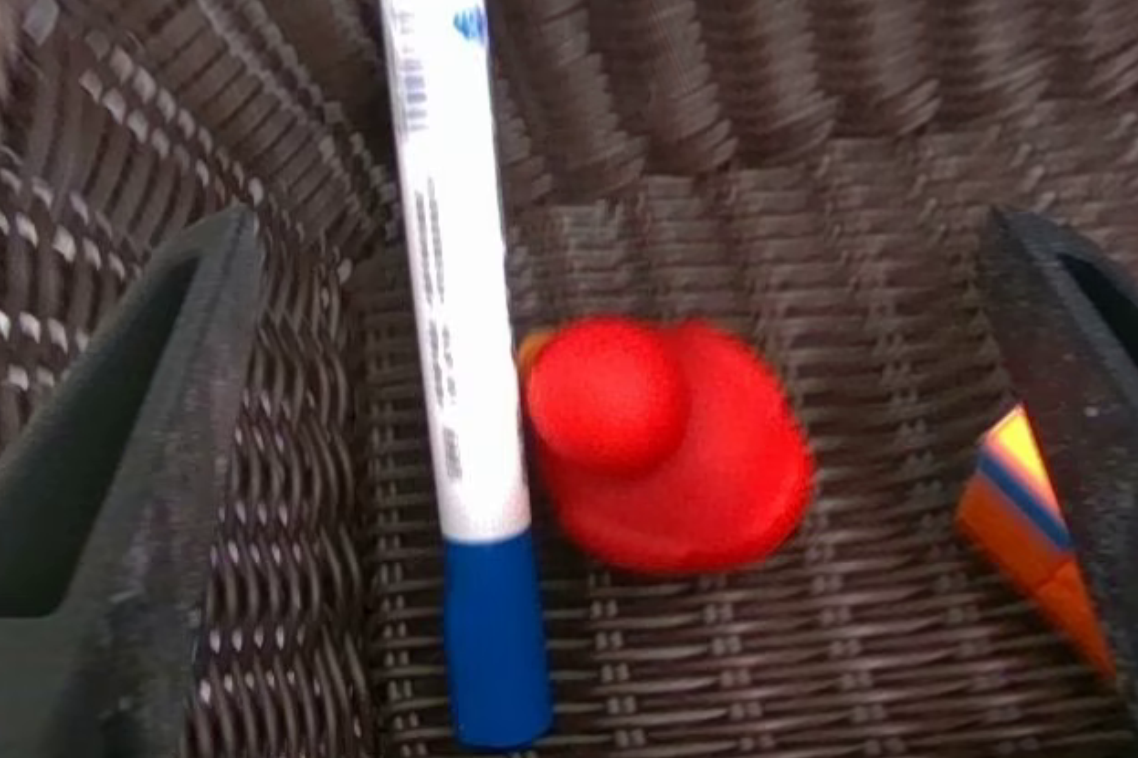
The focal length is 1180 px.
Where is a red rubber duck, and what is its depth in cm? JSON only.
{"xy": [673, 455], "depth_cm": 20.3}
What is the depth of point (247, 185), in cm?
23.6
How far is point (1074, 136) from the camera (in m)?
0.243
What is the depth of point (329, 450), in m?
0.245
